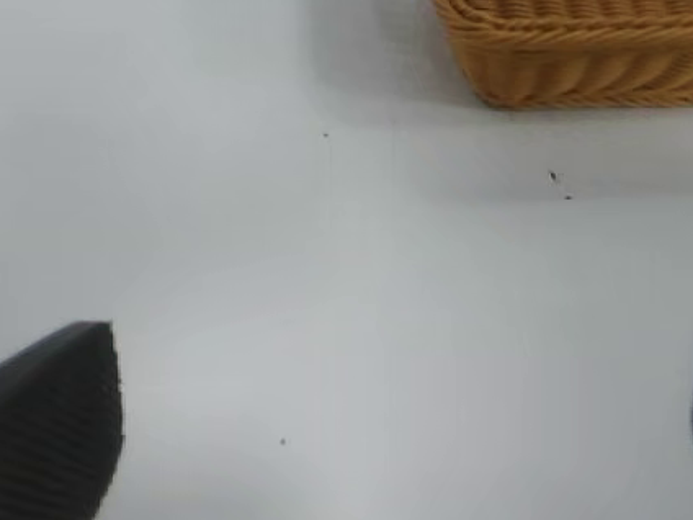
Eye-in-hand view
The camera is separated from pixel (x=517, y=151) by 14.9 inches.
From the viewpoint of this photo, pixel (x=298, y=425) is 12.2 inches away.
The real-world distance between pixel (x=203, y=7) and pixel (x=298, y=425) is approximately 8.9 inches.
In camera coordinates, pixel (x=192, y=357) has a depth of 12.8 inches.
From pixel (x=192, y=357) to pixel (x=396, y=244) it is 3.6 inches.
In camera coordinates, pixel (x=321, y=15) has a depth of 16.8 inches.
